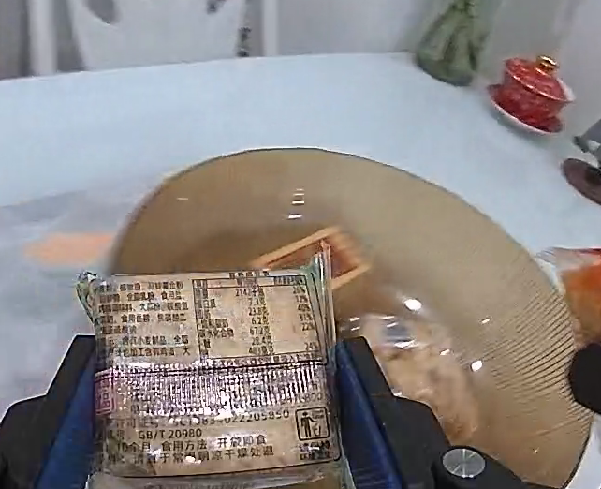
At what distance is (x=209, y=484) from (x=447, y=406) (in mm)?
205

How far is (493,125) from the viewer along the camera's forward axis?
71.0 centimetres

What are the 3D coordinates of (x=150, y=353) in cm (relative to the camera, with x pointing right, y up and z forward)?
(-2.9, -2.2, 10.9)

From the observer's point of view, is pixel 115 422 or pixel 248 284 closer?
pixel 115 422

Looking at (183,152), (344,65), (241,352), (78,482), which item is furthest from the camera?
(344,65)

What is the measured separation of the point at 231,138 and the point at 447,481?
459 mm

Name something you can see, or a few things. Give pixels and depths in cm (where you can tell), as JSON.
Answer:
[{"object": "red lidded cup", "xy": [530, 90], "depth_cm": 67.0}, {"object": "amber glass plate", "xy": [502, 288]}]

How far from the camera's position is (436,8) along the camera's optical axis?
2.523 ft

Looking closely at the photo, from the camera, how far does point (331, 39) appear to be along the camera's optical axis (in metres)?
0.815

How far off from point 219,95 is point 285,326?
48.4cm

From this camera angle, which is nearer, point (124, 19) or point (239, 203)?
point (239, 203)

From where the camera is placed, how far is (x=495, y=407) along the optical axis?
0.980ft

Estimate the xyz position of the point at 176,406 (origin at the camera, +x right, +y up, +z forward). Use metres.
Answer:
(-0.023, -0.031, 0.104)

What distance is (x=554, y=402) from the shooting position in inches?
11.08

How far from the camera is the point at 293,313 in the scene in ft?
0.395

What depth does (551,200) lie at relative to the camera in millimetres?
603

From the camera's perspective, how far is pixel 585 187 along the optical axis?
64.7 centimetres

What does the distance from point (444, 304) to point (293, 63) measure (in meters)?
0.427
